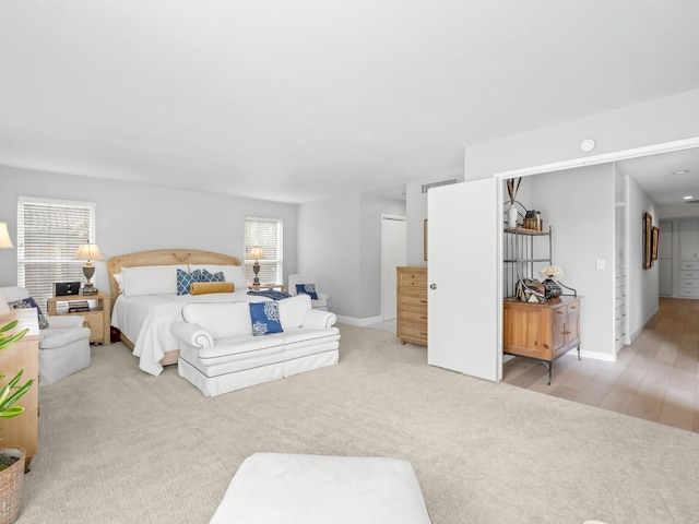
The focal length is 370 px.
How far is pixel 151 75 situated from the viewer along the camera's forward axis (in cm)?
243

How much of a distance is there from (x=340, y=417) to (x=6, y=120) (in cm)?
381

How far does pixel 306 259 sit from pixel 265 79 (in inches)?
215

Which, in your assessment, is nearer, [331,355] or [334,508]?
[334,508]

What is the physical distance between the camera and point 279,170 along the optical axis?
5.05 metres

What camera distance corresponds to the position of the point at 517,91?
8.79 ft

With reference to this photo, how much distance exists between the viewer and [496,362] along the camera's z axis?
365 centimetres

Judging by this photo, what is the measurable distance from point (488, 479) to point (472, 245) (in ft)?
7.44

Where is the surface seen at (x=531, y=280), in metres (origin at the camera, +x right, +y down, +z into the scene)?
(2.02, 0.20, 4.11)

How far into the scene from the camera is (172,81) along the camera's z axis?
250 cm

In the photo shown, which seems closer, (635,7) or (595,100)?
(635,7)

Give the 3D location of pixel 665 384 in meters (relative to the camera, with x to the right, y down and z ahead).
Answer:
(3.05, 1.19, 3.56)

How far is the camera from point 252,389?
3.46 meters

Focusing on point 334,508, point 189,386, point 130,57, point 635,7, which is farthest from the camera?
point 189,386

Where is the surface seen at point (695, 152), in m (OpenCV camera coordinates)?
(3.78, -1.20, 4.04)

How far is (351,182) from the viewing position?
5.86 m

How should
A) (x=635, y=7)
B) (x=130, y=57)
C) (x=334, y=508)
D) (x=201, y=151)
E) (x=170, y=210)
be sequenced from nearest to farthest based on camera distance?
(x=334, y=508) → (x=635, y=7) → (x=130, y=57) → (x=201, y=151) → (x=170, y=210)

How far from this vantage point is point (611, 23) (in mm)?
1896

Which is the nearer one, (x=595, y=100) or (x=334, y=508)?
(x=334, y=508)

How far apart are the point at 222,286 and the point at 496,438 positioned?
4.45 m

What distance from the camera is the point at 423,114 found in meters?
3.11

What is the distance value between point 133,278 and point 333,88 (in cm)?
429

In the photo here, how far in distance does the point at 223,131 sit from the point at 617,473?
393cm
